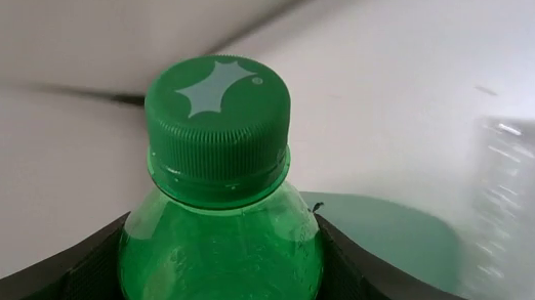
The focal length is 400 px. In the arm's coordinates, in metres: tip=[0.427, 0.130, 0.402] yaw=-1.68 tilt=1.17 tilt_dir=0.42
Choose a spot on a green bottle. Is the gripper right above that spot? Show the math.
Green bottle: pixel (218, 261)
Spot straight below the gripper: (528, 202)
Error right in the image ~ 0.041 m, ignoring height (the point only appears left of the landing spot because of the viewpoint)
Error up in the image ~ -0.006 m
Image right, in the arm's axes = (cos(yaw), sin(yaw)) = (cos(-1.68), sin(-1.68)) = (-0.109, -0.994)
Image up, in the arm's axes = (-sin(yaw), cos(yaw)) = (0.994, -0.109)
Move = error right * image right + error up * image up = 0.041 * (-0.109, -0.994) + (-0.006) * (0.994, -0.109) = (-0.010, -0.040) m
Target = tip + move = (0.427, 0.130) + (-0.010, -0.040) = (0.417, 0.090) m
Length of the move = sqrt((-0.010)**2 + (-0.040)**2) = 0.041 m
Lined up (within 0.02 m)? 0.041 >= 0.02, so no
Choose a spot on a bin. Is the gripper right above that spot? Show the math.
Bin: pixel (396, 230)
Spot straight below the gripper: (528, 202)
Error right in the image ~ -0.123 m
Error up in the image ~ -0.036 m
Image right, in the arm's axes = (cos(yaw), sin(yaw)) = (cos(-1.68), sin(-1.68)) = (-0.109, -0.994)
Image up, in the arm's axes = (-sin(yaw), cos(yaw)) = (0.994, -0.109)
Move = error right * image right + error up * image up = -0.123 * (-0.109, -0.994) + (-0.036) * (0.994, -0.109) = (-0.022, 0.126) m
Target = tip + move = (0.427, 0.130) + (-0.022, 0.126) = (0.405, 0.256) m
Length of the move = sqrt((-0.022)**2 + 0.126**2) = 0.128 m
Lined up (within 0.02 m)? 0.128 >= 0.02, so no
